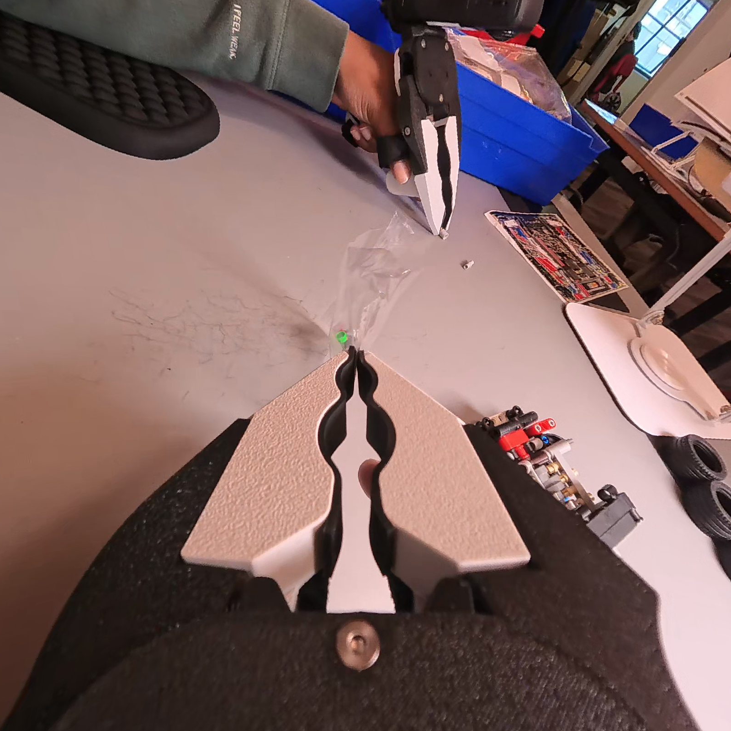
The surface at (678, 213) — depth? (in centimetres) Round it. about 157 cm
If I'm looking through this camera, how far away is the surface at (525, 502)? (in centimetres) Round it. about 7 cm
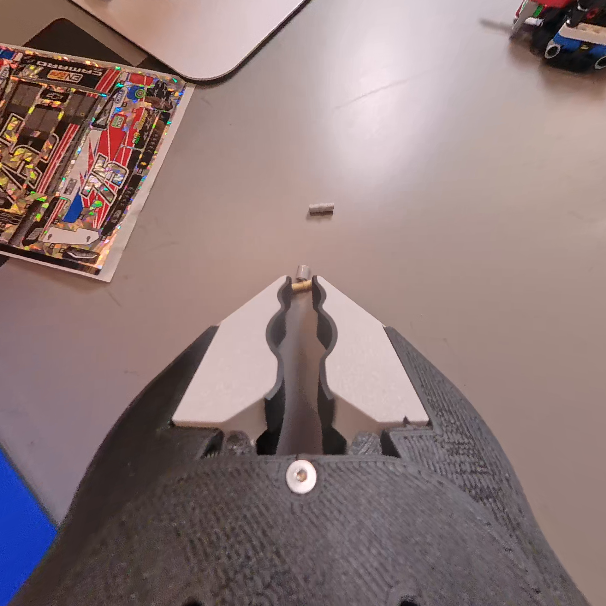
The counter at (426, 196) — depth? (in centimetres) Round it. about 16 cm
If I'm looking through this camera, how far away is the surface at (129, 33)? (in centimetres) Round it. about 19 cm
